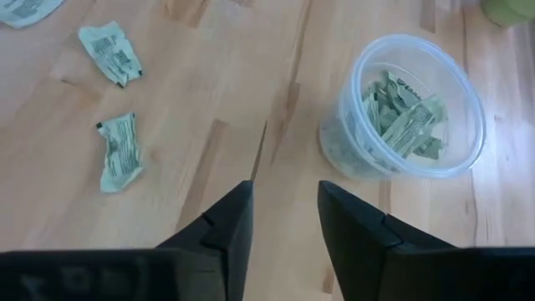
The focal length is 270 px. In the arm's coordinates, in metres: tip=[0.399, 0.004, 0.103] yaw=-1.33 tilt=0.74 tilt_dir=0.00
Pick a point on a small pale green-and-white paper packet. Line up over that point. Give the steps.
Small pale green-and-white paper packet: pixel (123, 167)
Going straight down, the gripper lands at: (248, 221)
Offset right in the image ~ -0.094 m
Offset up in the image ~ 0.035 m
Image right, in the arm's axes = (cos(yaw), sin(yaw)) = (cos(-1.33), sin(-1.33)) = (0.238, -0.971)
Image up, in the arm's axes = (-sin(yaw), cos(yaw)) = (0.971, 0.238)
Move = offset right * image right + offset up * image up = -0.094 * (0.238, -0.971) + 0.035 * (0.971, 0.238) = (0.012, 0.100) m
Goal = tip + move = (0.399, 0.004) + (0.012, 0.100) = (0.411, 0.104) m
Length of the move = sqrt(0.012**2 + 0.100**2) = 0.101 m
Lined up to begin with (within 0.02 m)? 0.101 >= 0.02, so no
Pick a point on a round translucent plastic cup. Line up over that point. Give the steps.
Round translucent plastic cup: pixel (404, 54)
Going straight down, the gripper lands at: (248, 221)
Offset right in the image ~ 0.104 m
Offset up in the image ~ 0.119 m
Image right, in the arm's axes = (cos(yaw), sin(yaw)) = (cos(-1.33), sin(-1.33)) = (0.238, -0.971)
Image up, in the arm's axes = (-sin(yaw), cos(yaw)) = (0.971, 0.238)
Move = offset right * image right + offset up * image up = 0.104 * (0.238, -0.971) + 0.119 * (0.971, 0.238) = (0.140, -0.073) m
Goal = tip + move = (0.399, 0.004) + (0.140, -0.073) = (0.539, -0.069) m
Length of the move = sqrt(0.140**2 + (-0.073)**2) = 0.158 m
Lined up to begin with (within 0.02 m)? 0.158 >= 0.02, so no
